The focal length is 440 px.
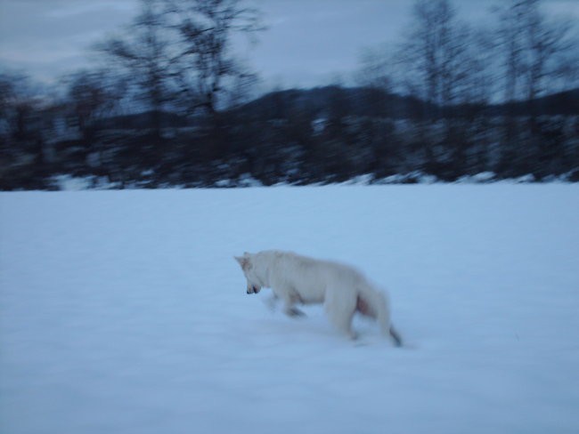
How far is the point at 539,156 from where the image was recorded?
2180cm

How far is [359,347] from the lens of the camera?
4.10 metres

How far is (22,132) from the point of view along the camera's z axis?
76.7ft

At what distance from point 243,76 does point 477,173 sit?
13.5 meters

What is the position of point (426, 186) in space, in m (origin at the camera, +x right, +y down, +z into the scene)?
(5.27, -1.18, 16.88)

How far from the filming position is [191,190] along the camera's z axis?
56.2 feet

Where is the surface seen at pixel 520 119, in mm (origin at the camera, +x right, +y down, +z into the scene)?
(12101, -5106, 22938)

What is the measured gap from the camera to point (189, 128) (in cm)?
2434

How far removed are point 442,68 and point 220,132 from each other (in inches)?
499

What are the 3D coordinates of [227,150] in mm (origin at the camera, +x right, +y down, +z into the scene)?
(-3376, -3619, 23891)

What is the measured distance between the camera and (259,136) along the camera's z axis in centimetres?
2414

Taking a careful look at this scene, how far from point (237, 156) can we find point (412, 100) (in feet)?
33.3

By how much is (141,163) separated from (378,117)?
13079 millimetres

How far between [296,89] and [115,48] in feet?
32.9

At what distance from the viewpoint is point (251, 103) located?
24781 mm

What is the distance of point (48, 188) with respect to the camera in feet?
70.8

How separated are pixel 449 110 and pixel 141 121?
16905 millimetres

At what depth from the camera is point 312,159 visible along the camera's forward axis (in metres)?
23.5
